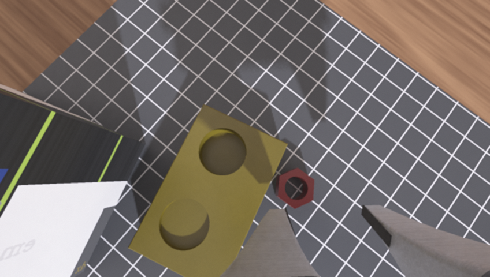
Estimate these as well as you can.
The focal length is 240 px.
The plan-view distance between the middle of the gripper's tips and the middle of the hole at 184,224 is 2.6 inches.
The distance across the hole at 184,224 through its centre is 1.0 inches.
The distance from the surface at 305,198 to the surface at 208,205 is 2.0 inches.
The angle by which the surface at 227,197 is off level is 0 deg.
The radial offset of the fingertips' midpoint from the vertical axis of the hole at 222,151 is 2.2 inches.
